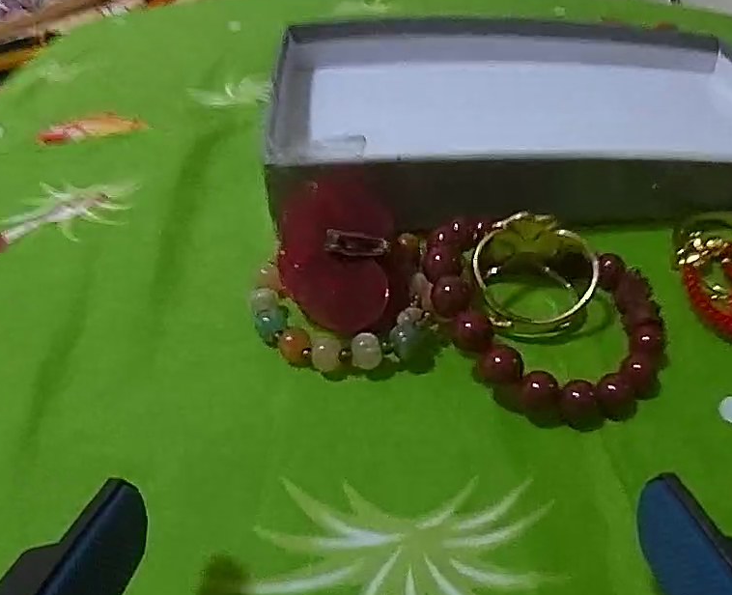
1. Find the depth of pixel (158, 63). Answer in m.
0.38 m
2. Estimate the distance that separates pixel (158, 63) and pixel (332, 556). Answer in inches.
14 in
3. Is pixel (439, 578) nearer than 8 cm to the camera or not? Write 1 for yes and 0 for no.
0
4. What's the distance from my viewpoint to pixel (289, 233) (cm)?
17 cm
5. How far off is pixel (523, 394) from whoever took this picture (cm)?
15 cm
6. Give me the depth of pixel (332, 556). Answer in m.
0.13 m
